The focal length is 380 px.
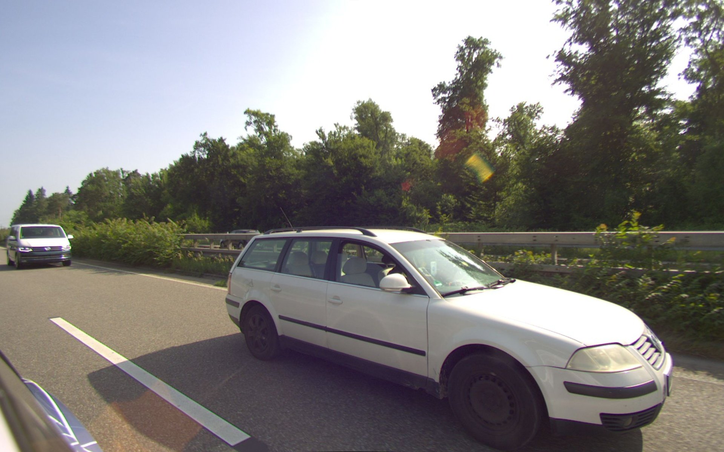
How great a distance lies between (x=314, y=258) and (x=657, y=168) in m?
31.7

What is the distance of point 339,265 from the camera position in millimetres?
5215

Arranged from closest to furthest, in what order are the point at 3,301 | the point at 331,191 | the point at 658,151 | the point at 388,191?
the point at 3,301 < the point at 658,151 < the point at 388,191 < the point at 331,191

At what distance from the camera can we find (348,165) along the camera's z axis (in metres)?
45.6

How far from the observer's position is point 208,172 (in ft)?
198

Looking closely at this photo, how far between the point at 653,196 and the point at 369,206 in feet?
82.4

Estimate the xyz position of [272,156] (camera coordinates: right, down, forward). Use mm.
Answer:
(-11943, -9475, 53260)

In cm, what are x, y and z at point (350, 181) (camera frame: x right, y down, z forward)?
(-65, -504, 4533)

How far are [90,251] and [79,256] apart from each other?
2.72m

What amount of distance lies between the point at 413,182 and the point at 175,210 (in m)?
54.9

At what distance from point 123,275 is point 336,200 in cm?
3730

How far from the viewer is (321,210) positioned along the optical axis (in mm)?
46140

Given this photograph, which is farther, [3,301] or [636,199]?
[636,199]

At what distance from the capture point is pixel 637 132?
2705 centimetres

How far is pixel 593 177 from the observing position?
29.6 metres

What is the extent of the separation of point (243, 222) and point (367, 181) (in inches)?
944

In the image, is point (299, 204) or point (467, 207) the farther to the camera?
point (299, 204)

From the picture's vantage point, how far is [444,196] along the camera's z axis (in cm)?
4279

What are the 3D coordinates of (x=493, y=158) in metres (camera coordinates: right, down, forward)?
(14.99, -6.99, 41.09)

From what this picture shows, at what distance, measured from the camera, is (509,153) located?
4047 centimetres

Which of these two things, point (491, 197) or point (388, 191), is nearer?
point (491, 197)

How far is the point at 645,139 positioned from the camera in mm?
27360

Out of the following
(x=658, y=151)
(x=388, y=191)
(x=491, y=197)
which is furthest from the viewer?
(x=388, y=191)
